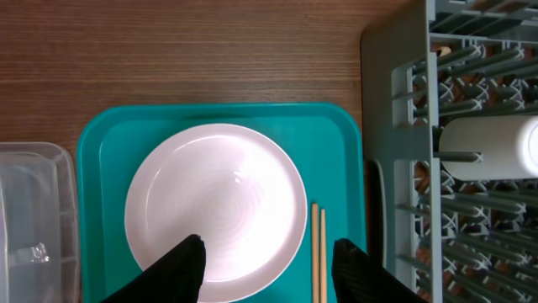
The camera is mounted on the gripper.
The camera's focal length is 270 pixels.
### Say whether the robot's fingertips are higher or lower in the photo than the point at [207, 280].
higher

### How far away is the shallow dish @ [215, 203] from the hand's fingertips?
210 mm

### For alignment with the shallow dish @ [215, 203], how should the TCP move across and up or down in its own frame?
left: 58 mm / down: 108 mm

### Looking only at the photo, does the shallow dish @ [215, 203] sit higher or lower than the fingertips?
higher

